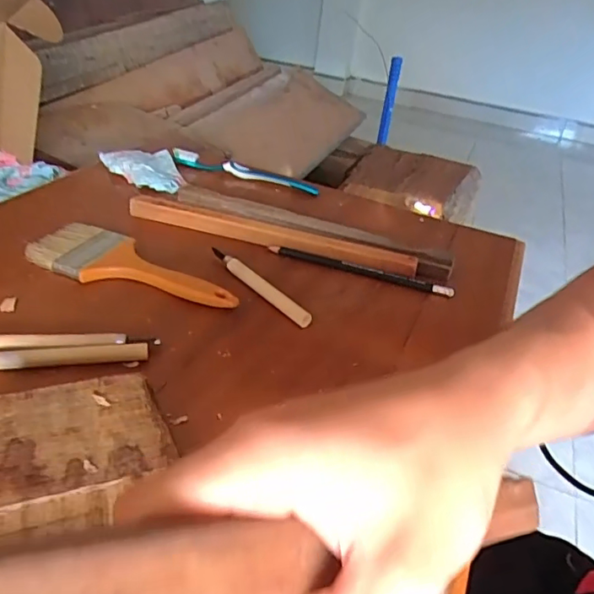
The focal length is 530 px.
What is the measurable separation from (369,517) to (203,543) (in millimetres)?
49

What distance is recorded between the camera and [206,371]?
0.37 m

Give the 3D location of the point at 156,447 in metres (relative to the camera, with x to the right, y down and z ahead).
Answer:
(-0.070, 0.075, 0.264)

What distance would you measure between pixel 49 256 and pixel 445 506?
39.7 cm

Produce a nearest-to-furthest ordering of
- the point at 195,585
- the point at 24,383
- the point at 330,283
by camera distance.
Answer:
the point at 195,585, the point at 24,383, the point at 330,283

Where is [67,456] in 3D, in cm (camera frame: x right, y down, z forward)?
(-11.1, 7.7, 25.4)

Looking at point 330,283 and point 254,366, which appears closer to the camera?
point 254,366

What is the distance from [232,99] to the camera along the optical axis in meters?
1.43

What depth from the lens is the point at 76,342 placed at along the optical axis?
365 millimetres

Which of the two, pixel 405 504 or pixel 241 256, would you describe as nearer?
pixel 405 504

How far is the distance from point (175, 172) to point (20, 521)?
472mm

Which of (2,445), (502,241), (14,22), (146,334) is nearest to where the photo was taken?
(2,445)

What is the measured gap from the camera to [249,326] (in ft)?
1.36

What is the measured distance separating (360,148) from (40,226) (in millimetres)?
1175

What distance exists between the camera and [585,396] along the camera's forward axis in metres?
0.25

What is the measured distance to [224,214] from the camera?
52.8 centimetres

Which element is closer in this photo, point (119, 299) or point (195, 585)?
point (195, 585)

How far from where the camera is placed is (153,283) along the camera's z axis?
441 millimetres

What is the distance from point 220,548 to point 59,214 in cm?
45.6

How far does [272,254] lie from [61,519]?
0.32m

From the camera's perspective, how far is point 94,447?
0.26 m

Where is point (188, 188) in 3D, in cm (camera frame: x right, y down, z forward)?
(-11.3, -11.3, 54.8)

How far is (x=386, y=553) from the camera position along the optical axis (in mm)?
151
